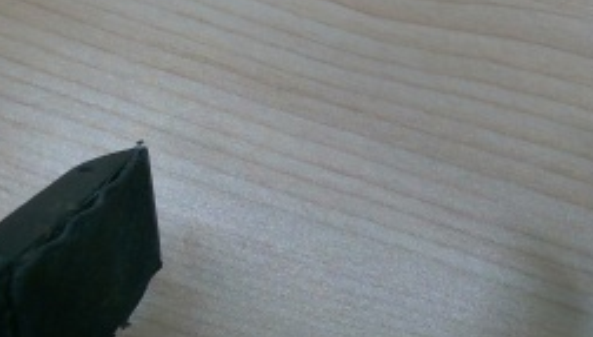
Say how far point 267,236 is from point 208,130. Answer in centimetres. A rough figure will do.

3

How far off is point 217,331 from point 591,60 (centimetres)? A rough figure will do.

12

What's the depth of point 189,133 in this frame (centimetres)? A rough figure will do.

13

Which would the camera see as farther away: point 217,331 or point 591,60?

point 591,60

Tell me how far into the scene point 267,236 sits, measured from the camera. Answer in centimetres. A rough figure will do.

12

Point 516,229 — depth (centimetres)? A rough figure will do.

12

